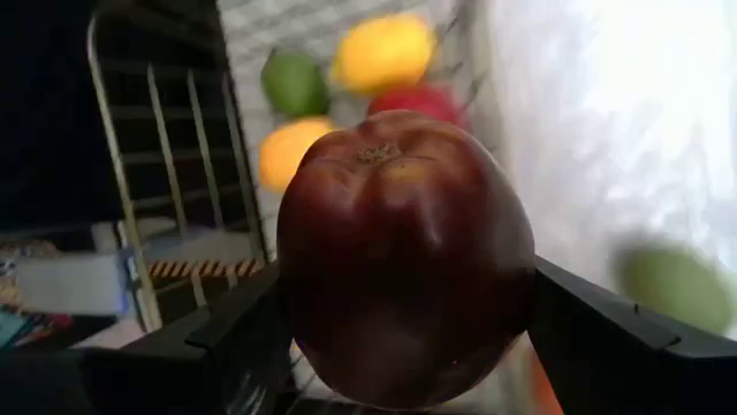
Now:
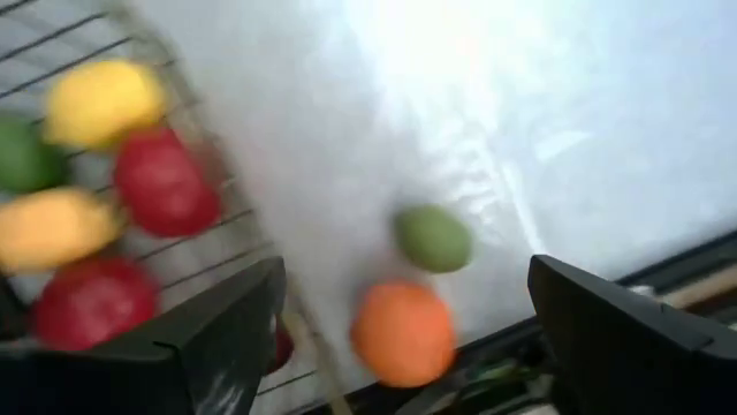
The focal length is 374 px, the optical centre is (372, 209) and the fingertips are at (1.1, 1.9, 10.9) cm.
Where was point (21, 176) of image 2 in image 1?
[297, 104]
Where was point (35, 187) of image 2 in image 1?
[303, 115]
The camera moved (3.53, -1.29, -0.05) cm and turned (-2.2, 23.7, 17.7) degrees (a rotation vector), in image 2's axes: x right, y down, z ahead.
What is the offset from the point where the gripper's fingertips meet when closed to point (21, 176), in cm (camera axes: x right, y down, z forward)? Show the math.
Same point in image 1: (297, 104)
Lens distortion: too large to triangulate
Depth ≈ 22.1 cm
Right of the camera ≈ -21.1 cm
Down from the camera ≈ -1.9 cm
Offset = (right, down, depth) − fingertips = (-21.1, -1.9, 22.1) − (1.1, 1.9, 10.9) = (-22.2, -3.8, 11.2) cm
If I closed now, would that point be between the fingertips? no
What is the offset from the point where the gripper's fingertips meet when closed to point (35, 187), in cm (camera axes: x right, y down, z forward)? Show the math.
Same point in image 1: (303, 115)
Lens distortion: too large to triangulate
Depth ≈ 22.7 cm
Right of the camera ≈ -20.8 cm
Down from the camera ≈ -1.3 cm
Offset = (right, down, depth) − fingertips = (-20.8, -1.3, 22.7) − (1.1, 1.9, 10.9) = (-21.9, -3.2, 11.8) cm
If I closed now, would that point be between the fingertips? no
